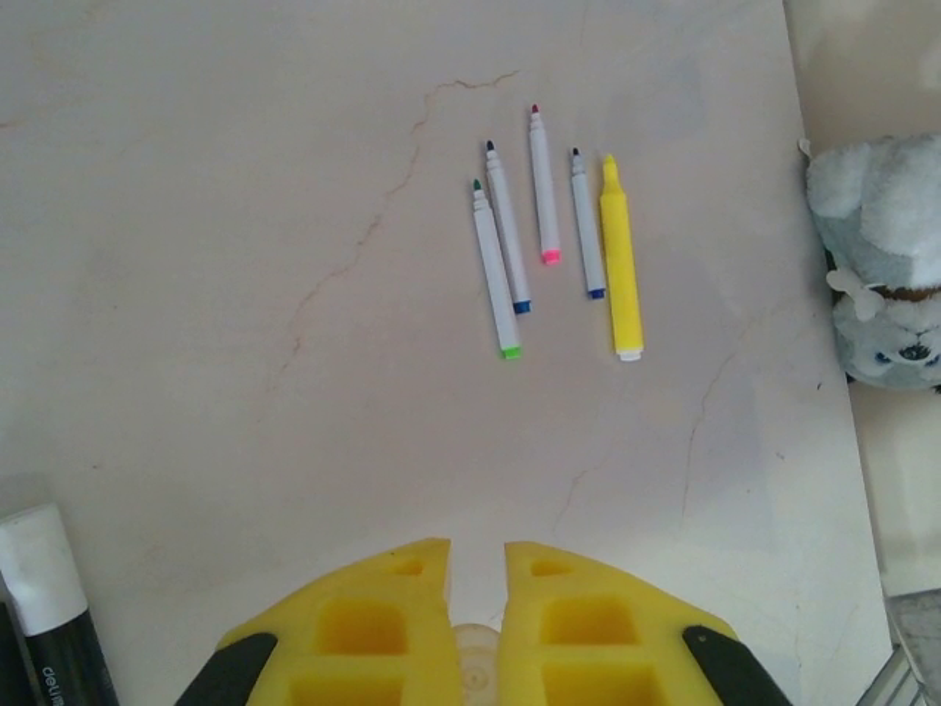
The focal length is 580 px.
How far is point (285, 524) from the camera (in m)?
0.207
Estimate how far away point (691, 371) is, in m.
0.386
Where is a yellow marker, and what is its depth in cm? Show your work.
Position in the image: (615, 221)
Opposite edges: (608, 155), (630, 359)
Size in pixels = √((630 − 608)² + (359 − 155)²) = 205 px
True size ≈ 12.3 cm
Distance from the camera = focal length × true size ÷ size in pixels = 580 × 12.3 ÷ 205 = 34.8 cm
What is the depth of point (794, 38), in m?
0.604
